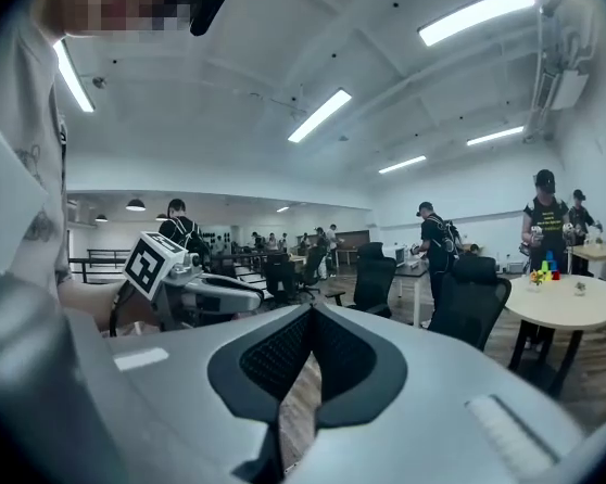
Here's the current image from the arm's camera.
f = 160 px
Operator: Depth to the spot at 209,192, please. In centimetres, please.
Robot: 255.4 centimetres
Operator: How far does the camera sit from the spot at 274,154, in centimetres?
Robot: 321.1 centimetres
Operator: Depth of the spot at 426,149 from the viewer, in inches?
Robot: 117.4 inches
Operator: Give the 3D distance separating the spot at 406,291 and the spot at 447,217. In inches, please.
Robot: 89.0 inches
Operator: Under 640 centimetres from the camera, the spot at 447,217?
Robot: Yes
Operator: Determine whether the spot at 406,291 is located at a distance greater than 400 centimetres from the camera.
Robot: No
